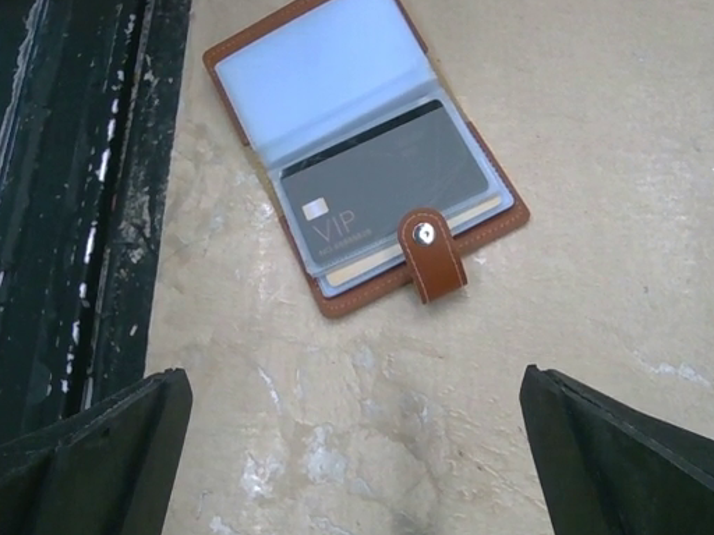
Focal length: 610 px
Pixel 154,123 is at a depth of 329 mm.
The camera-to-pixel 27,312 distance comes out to 300 mm.
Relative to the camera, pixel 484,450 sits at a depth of 246 mm.
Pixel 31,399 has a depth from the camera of 286 mm.
